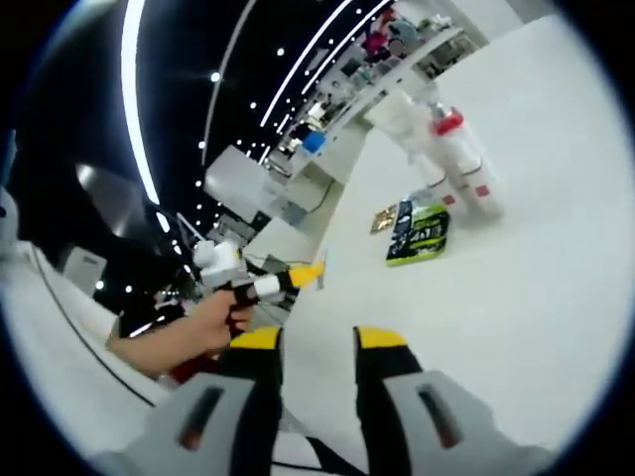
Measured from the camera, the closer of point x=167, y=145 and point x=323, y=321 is point x=323, y=321.
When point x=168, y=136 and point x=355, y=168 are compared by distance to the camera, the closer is point x=355, y=168.
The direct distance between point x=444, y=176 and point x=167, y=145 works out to three hundred seventy-five centimetres.
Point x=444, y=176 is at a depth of twenty centimetres.
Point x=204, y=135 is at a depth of three hundred twenty-one centimetres.
